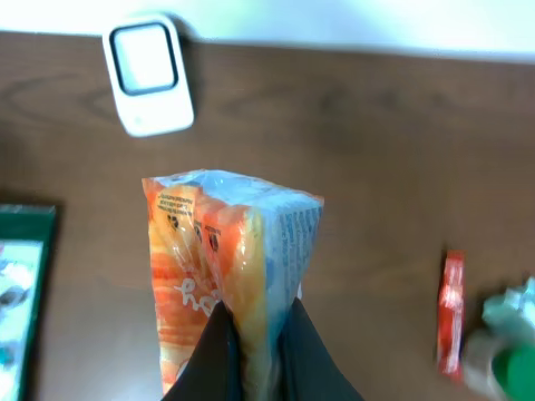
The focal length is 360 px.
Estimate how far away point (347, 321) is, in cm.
45.4
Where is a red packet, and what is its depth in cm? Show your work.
Pixel: (450, 301)
Endpoints: (448, 375), (452, 250)
Size in the image = √((452 - 448)² + (375 - 250)²) = 125 px
Physical size ≈ 15.5 cm
Distance from the camera = focal length · physical size / size in the image = 360 · 15.5 / 125 = 44.6 cm
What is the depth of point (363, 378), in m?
0.44
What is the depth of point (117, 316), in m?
0.44
